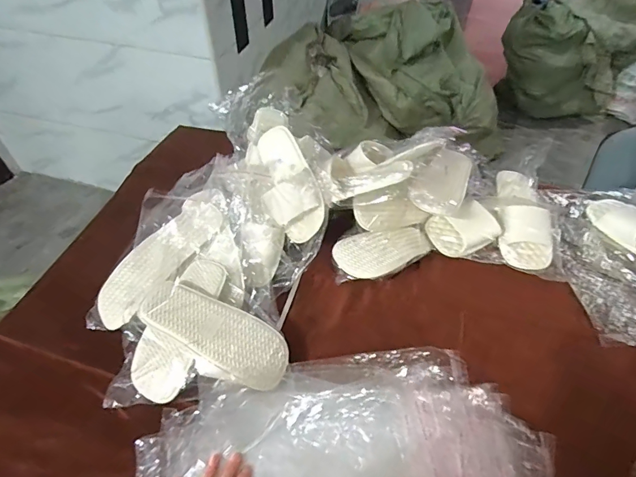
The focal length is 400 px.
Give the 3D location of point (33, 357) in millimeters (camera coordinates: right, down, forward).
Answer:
(-465, 194, 647)

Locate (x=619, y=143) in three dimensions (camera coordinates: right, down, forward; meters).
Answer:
(0.880, -0.276, 1.155)

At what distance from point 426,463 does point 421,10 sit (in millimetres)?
1695

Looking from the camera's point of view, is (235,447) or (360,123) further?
(360,123)

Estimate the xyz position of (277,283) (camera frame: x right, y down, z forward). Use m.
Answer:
(-0.074, 0.083, 0.726)

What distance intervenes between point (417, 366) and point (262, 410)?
0.233 meters

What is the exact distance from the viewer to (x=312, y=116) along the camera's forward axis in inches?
65.64

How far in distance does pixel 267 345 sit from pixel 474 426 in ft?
1.040

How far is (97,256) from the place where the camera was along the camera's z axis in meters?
0.836

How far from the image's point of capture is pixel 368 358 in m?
0.591

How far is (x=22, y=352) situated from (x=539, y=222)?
3.157 feet

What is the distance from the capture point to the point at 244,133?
883mm

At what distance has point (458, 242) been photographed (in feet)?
2.605

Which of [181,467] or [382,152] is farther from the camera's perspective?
[382,152]

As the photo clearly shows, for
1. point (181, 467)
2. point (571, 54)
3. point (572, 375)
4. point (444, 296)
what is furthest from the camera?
point (571, 54)

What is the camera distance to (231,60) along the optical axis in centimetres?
138.8

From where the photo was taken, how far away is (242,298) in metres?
0.683

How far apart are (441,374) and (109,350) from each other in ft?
1.778

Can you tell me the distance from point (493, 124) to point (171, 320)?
1917 mm

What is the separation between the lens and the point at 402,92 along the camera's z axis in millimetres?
1674

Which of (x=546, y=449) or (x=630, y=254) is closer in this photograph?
(x=546, y=449)

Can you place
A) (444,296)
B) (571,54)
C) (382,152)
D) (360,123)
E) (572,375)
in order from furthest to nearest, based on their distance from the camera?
(571,54) > (360,123) > (382,152) > (444,296) > (572,375)

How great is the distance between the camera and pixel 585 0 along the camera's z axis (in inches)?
82.66
